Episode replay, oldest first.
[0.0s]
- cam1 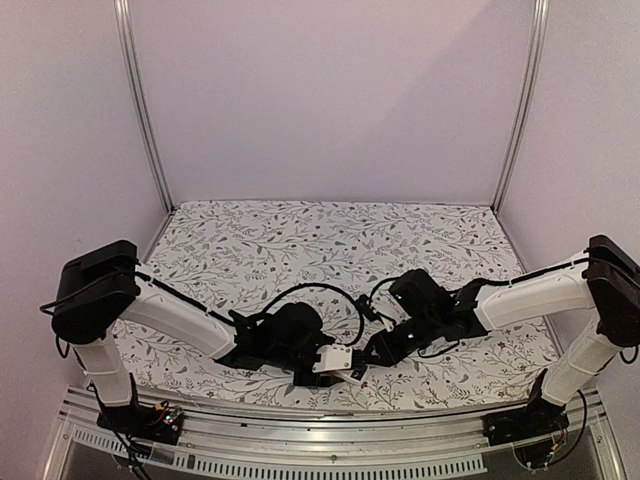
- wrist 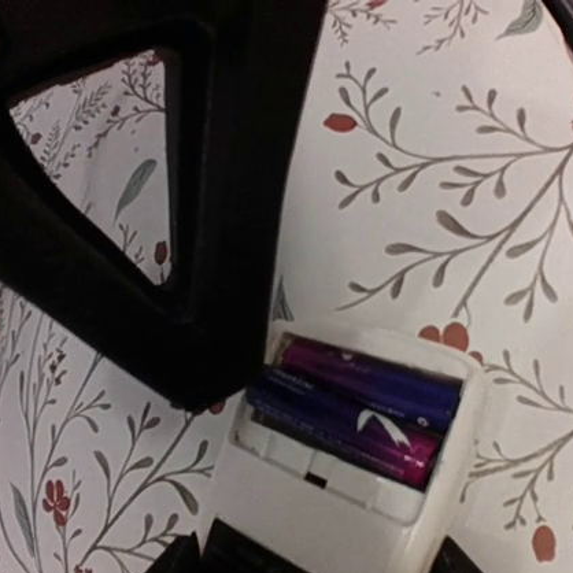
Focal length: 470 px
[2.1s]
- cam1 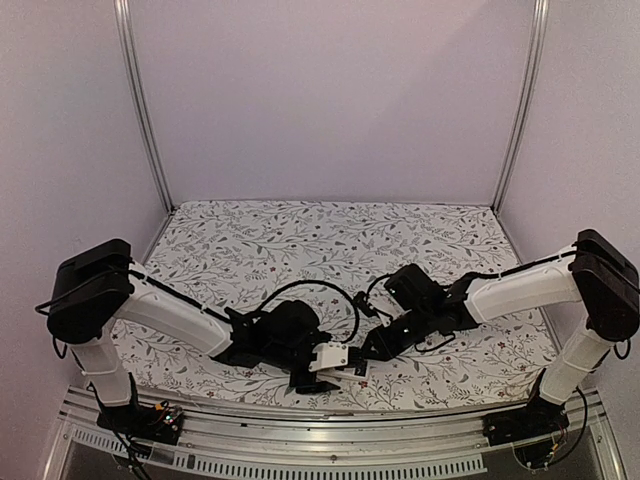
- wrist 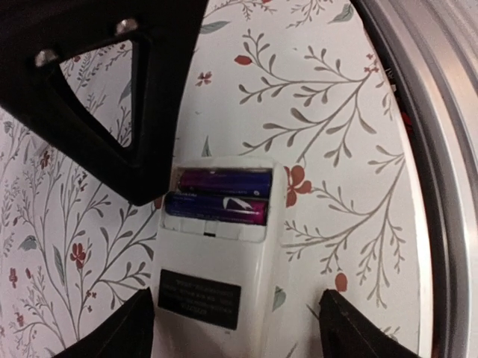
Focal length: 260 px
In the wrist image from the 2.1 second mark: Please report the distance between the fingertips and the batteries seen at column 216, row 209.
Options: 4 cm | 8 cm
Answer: 4 cm
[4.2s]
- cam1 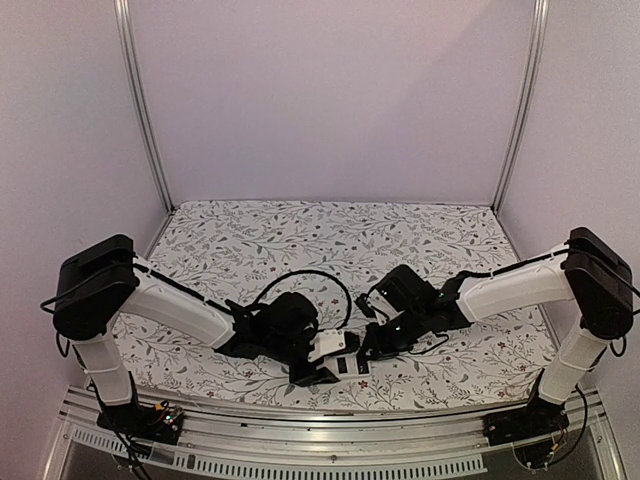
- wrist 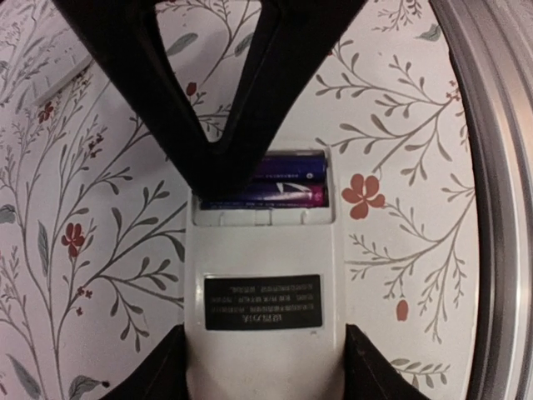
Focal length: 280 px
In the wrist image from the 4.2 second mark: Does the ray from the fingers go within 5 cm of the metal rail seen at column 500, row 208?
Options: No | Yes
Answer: No
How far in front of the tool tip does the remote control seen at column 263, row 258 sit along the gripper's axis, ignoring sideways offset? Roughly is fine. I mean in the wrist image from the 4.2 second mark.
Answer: 1 cm
